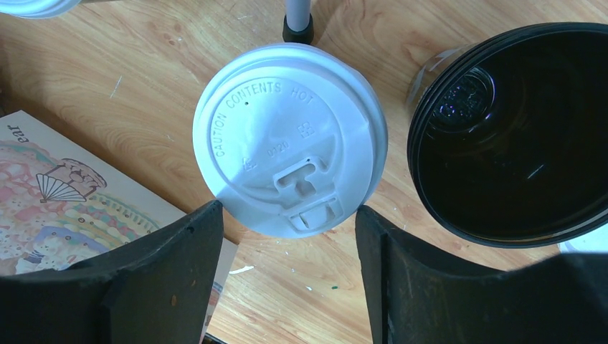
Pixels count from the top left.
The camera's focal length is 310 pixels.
Relative to the end effector, the open black cup falls on the right.
The forward offset of the open black cup from the gripper's fingertips along the tool axis is 0.050 m.
The forward offset of the white lid from the gripper's fingertips along the tool axis is 0.011 m.
